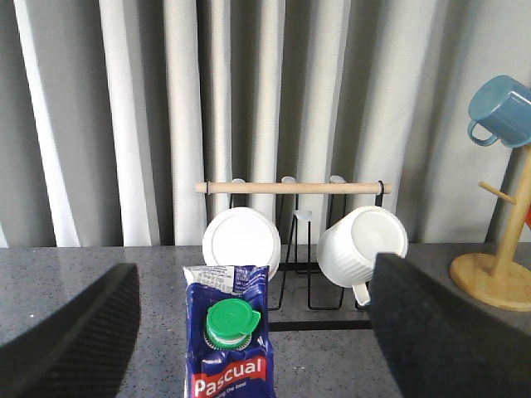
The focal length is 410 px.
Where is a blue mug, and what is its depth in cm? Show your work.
Location: (500, 105)
Endpoints: (499, 75), (499, 138)
Size in the image = 138 − 75 = 63 px
Physical size ≈ 8.0 cm
Distance from the camera = focal length × physical size ÷ size in the image = 410 × 8.0 ÷ 63 = 52.1 cm
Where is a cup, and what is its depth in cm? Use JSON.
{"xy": [369, 231], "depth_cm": 45.6}
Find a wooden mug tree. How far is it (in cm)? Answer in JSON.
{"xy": [491, 278], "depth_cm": 61.6}
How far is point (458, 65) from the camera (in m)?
0.62
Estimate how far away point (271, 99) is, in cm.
58.7
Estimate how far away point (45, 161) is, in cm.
59.9
